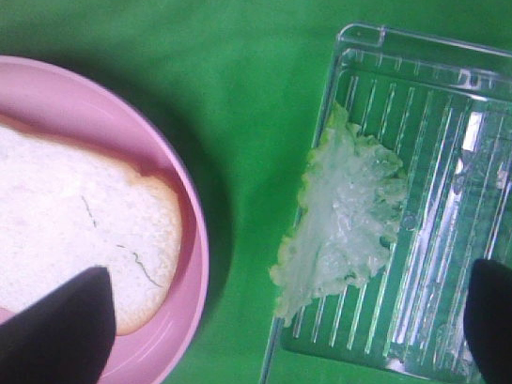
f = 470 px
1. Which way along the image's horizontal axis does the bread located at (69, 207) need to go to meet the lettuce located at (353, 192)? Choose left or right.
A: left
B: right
B
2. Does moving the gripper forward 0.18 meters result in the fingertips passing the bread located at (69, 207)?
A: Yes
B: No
A
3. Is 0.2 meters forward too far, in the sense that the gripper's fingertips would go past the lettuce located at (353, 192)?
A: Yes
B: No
A
